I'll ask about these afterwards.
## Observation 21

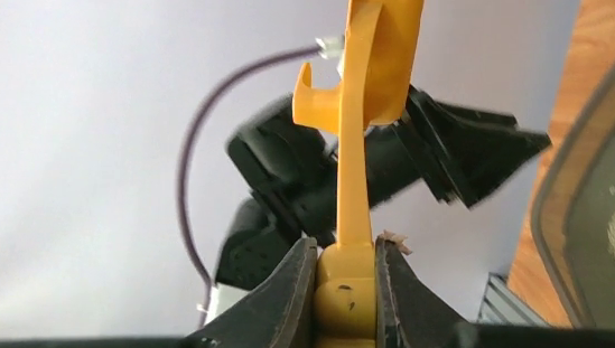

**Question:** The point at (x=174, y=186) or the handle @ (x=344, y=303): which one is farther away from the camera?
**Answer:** the point at (x=174, y=186)

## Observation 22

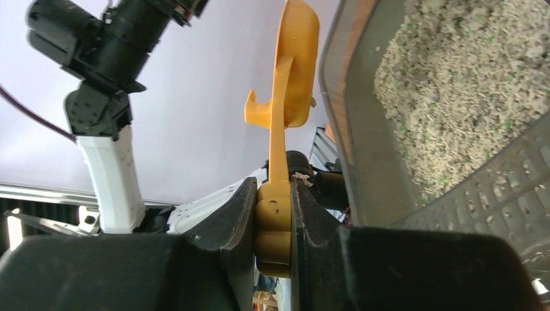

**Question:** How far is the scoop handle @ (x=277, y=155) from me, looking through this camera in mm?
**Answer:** 152 mm

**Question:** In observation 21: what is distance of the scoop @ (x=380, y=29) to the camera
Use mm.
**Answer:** 189 mm

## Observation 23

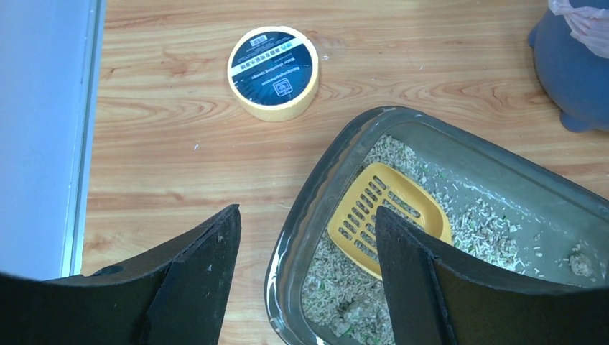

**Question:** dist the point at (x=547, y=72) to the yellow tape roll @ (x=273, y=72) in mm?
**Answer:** 311 mm

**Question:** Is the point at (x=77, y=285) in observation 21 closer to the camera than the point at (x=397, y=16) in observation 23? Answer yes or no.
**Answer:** no

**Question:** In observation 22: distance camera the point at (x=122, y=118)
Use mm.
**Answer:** 389 mm

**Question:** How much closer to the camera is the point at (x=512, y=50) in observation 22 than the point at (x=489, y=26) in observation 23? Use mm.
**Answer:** 178 mm

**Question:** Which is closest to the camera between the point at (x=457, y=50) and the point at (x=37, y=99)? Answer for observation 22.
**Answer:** the point at (x=457, y=50)

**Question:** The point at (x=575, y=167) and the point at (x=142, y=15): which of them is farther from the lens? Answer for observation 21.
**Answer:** the point at (x=142, y=15)

